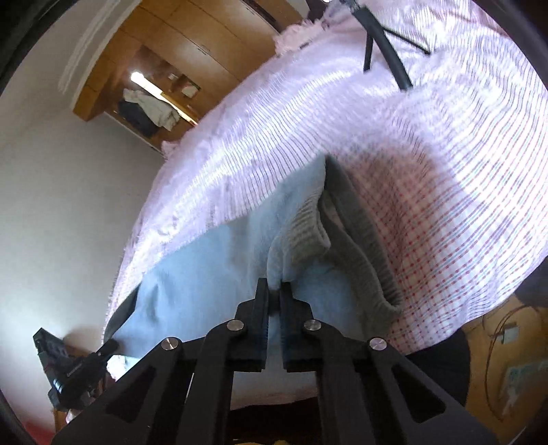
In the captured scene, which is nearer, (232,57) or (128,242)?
(128,242)

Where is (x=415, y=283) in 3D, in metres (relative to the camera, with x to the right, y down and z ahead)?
(0.091, 0.036, 0.111)

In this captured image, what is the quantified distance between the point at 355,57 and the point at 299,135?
27.2 centimetres

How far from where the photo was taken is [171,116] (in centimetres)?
242.7

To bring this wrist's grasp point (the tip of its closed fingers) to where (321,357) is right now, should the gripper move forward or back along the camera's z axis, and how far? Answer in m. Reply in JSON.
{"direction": "back", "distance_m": 0.070}

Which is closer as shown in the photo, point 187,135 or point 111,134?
point 187,135

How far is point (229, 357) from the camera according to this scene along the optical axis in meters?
0.06

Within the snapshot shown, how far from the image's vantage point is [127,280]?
1.926 ft

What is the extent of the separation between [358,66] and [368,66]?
0.03 m

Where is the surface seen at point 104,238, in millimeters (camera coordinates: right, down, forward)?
(-1693, 102, 1591)

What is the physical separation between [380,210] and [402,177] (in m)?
0.03

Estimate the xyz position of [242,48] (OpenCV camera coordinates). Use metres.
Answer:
(-0.379, -2.149, 1.810)

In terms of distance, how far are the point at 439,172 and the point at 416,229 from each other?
5.0cm

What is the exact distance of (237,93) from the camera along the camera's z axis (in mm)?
1027

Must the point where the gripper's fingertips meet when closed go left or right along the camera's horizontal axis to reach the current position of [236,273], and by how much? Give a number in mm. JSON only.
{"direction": "left", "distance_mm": 38}

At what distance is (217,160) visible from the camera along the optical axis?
0.46 meters

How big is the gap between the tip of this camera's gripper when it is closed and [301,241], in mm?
37

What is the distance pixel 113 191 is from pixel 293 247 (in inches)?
106.10

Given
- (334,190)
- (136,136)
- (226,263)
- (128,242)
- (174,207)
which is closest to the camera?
(334,190)

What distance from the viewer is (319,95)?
30.6cm

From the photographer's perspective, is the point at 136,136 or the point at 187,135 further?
the point at 136,136

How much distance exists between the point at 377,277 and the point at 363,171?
0.10m

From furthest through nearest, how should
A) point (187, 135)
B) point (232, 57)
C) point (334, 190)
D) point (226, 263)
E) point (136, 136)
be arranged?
point (136, 136) → point (232, 57) → point (187, 135) → point (226, 263) → point (334, 190)

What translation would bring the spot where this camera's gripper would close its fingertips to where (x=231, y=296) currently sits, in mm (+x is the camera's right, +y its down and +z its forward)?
(-42, 28, 60)

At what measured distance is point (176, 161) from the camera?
1.05 meters

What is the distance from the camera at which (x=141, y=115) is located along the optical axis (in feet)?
7.46

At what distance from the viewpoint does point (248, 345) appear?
68 mm
